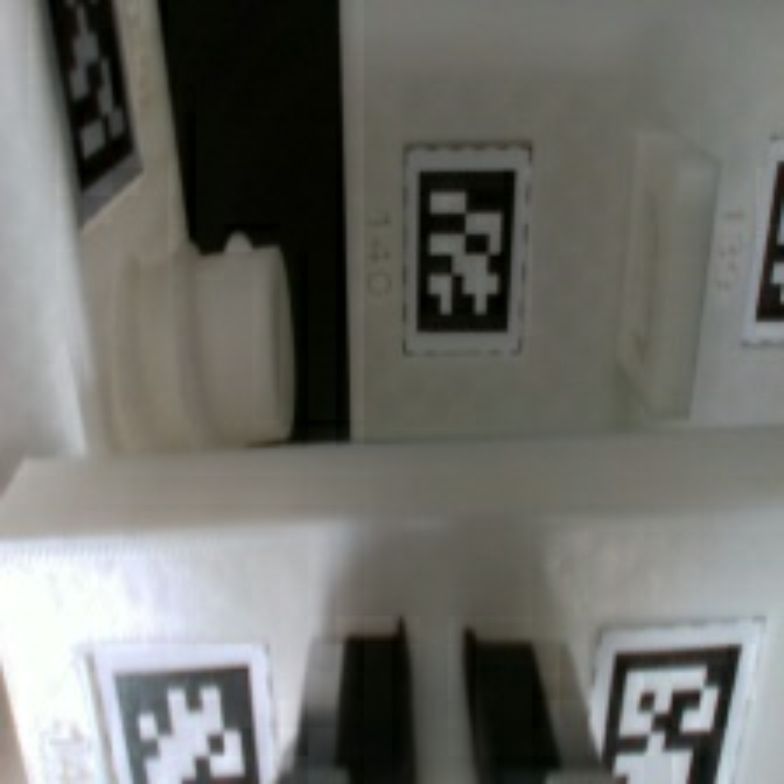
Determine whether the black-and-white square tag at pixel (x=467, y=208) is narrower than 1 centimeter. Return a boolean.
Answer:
false
